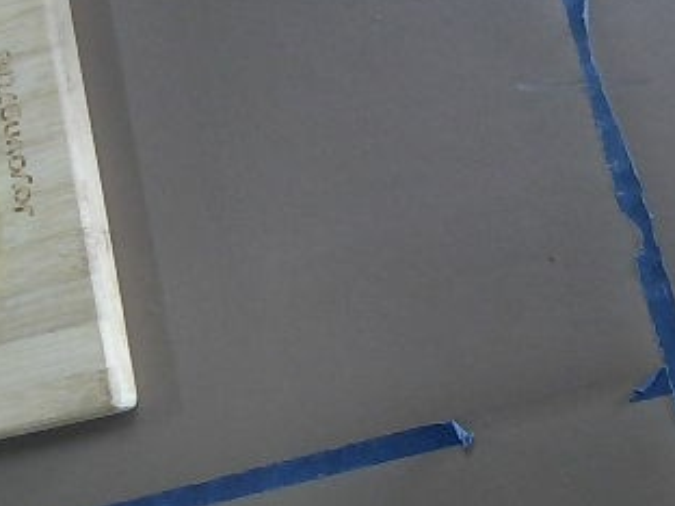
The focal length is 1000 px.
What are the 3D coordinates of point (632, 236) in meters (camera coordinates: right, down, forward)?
(0.107, -0.006, 0.357)

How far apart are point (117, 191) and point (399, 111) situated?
0.405 ft

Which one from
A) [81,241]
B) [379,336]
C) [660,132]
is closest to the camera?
[660,132]

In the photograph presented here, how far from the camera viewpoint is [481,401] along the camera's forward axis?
14.53 inches

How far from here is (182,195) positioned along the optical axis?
0.414m

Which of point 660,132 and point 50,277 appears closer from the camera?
point 660,132

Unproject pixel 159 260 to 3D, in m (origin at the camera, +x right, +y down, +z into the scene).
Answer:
(-0.072, 0.003, 0.415)

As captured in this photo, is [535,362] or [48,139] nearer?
[535,362]

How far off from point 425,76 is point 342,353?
0.366 ft

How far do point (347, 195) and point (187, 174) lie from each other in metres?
0.069

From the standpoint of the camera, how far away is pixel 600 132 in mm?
364

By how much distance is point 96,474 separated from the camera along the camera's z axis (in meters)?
0.416

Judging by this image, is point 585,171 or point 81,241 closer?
point 585,171

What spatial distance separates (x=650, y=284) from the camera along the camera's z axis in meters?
0.354

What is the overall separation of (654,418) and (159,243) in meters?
0.207

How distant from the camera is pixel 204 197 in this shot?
411mm

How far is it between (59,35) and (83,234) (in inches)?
3.32

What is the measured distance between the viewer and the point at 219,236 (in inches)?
16.04

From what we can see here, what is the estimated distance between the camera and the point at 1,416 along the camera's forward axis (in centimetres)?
41.3

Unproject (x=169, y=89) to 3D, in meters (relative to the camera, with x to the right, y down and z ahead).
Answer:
(-0.069, -0.067, 0.420)

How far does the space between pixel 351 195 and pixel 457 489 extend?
0.393 feet

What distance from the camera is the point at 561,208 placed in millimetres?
366

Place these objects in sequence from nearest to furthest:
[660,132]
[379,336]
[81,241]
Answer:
1. [660,132]
2. [379,336]
3. [81,241]
